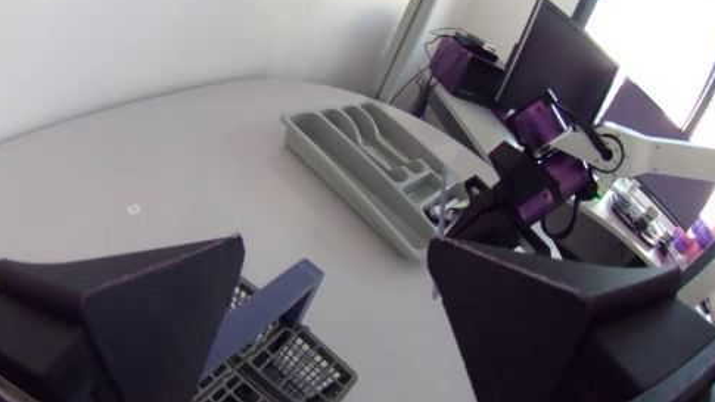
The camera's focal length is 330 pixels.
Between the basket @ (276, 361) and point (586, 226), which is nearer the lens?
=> The basket @ (276, 361) is in front.
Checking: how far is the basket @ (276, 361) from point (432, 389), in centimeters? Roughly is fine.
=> Around 25 centimeters.
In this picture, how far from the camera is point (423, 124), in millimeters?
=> It's roughly 963 millimeters from the lens.
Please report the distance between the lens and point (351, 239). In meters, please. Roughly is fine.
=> Around 0.52 meters.
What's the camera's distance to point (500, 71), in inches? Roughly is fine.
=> Roughly 50 inches.
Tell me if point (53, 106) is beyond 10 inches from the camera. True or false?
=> True
